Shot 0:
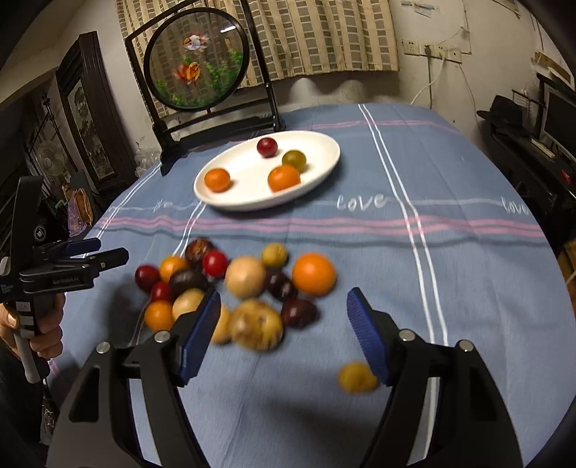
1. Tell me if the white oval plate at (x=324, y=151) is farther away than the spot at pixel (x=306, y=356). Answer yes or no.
Yes.
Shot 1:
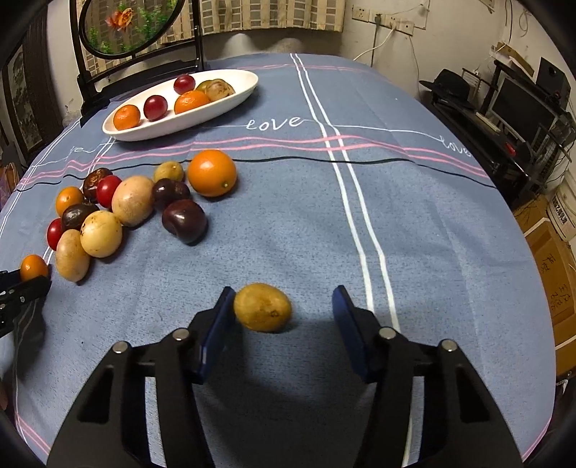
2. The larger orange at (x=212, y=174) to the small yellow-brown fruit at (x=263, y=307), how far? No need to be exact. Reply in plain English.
Around 0.10 m, point to point.
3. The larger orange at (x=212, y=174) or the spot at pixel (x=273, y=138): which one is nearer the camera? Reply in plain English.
The larger orange at (x=212, y=174) is closer.
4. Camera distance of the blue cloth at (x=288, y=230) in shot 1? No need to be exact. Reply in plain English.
It's 0.15 m away.
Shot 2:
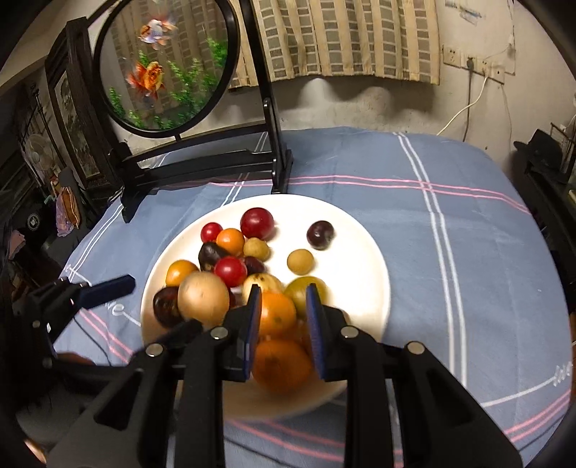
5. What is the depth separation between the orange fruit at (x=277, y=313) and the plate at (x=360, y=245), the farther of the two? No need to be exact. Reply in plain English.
0.07 m, approximately.
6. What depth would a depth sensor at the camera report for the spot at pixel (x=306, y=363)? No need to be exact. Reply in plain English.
I'd say 0.14 m.
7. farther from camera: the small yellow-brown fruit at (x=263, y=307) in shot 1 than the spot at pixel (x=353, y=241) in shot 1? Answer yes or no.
No.
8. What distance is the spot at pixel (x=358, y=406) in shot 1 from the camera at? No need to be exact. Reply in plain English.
It's about 0.08 m away.
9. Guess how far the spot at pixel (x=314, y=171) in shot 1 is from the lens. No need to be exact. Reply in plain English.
The spot at pixel (x=314, y=171) in shot 1 sits about 0.18 m away.
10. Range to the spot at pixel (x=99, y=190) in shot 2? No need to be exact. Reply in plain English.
About 1.21 m.
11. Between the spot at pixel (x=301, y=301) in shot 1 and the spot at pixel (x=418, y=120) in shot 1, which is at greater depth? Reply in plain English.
My answer is the spot at pixel (x=418, y=120) in shot 1.
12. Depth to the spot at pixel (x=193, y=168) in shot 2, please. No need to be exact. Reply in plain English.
Close to 0.37 m.
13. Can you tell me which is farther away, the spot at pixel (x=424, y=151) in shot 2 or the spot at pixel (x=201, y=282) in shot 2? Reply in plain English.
The spot at pixel (x=424, y=151) in shot 2 is deeper.
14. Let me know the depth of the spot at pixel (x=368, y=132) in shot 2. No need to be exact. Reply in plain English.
0.41 m, roughly.
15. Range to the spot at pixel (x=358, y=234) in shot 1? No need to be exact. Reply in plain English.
0.14 m from the camera.
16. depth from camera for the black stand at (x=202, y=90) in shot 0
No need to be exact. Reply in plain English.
About 0.45 m.
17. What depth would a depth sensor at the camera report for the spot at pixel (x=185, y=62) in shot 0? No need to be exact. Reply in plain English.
I'd estimate 0.39 m.
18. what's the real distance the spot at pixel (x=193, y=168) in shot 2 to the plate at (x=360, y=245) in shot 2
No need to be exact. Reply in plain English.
About 0.32 m.
